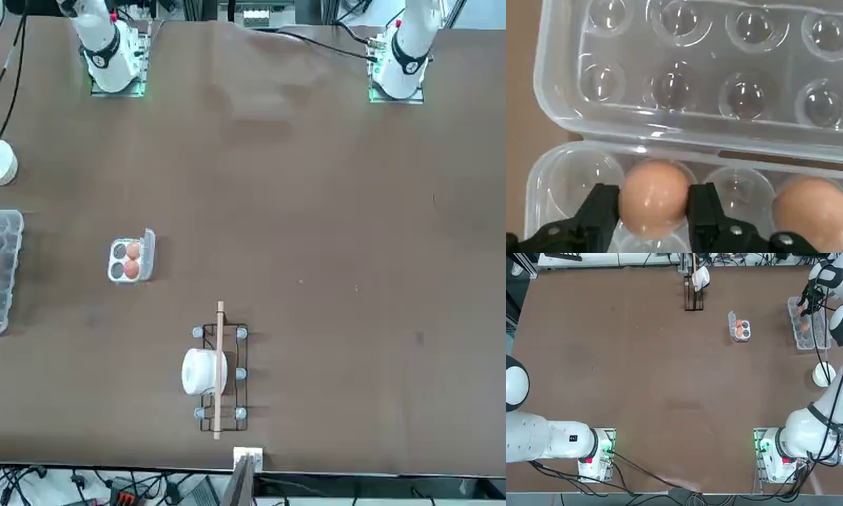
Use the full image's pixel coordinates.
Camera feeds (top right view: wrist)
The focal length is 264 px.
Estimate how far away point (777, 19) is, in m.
0.162
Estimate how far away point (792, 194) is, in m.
0.151
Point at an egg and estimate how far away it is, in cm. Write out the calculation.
Location: (653, 199)
Opposite edges: (654, 160), (654, 238)
Span in the image = 238 - 160 = 78 px
Actual span: about 3.7 cm
Depth = focal length * actual span / span in the image = 264 * 3.7 / 78 = 12.5 cm
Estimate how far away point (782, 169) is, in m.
0.155
